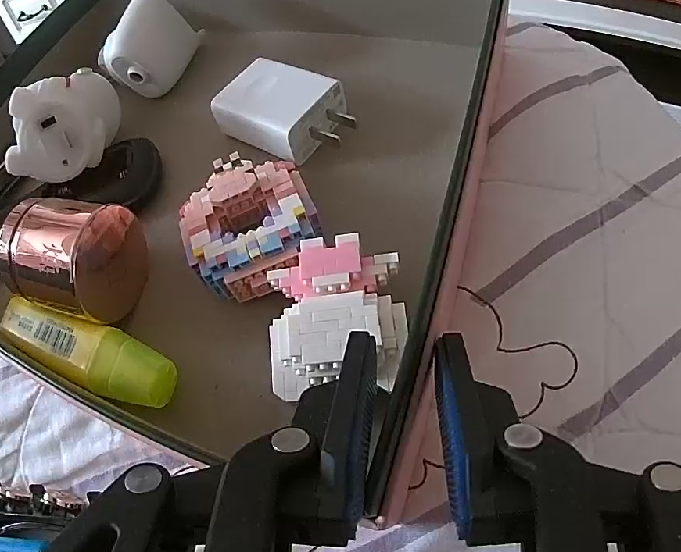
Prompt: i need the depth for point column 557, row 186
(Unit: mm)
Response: 181

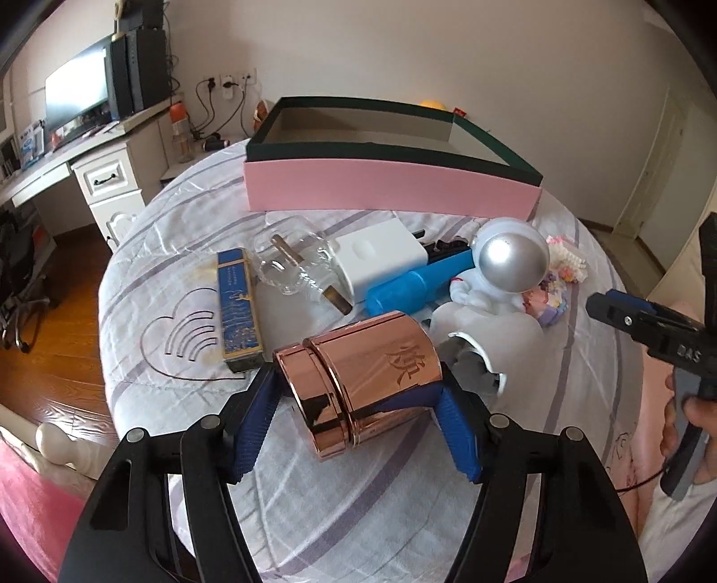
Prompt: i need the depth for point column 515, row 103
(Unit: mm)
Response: 1096

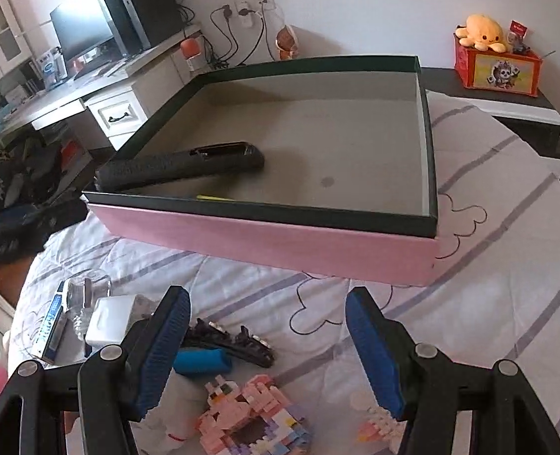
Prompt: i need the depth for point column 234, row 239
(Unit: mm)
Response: 198

